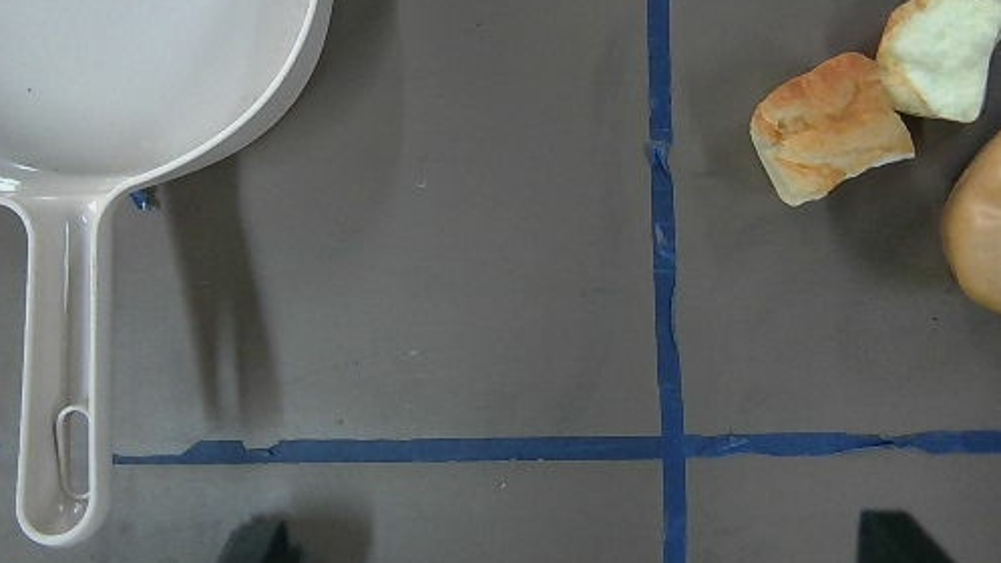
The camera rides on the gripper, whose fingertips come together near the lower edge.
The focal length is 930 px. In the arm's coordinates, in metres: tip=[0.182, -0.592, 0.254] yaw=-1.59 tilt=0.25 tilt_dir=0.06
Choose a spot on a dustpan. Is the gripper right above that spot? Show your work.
Dustpan: pixel (79, 31)
Spot straight below the gripper: (543, 417)
Offset right in the image ≈ -0.205 m
Offset up in the image ≈ 0.178 m
Image right, in the arm's axes = (cos(yaw), sin(yaw)) = (cos(-1.59), sin(-1.59)) = (-0.019, -1.000)
Image up, in the arm's axes = (-sin(yaw), cos(yaw)) = (1.000, -0.019)
Move = offset right * image right + offset up * image up = -0.205 * (-0.019, -1.000) + 0.178 * (1.000, -0.019) = (0.182, 0.202) m
Target = tip + move = (0.182, -0.592) + (0.182, 0.202) = (0.364, -0.390) m
Distance to move = sqrt(0.182^2 + 0.202^2) = 0.272 m
Lined up (within 0.02 m)? 0.272 >= 0.02, so no
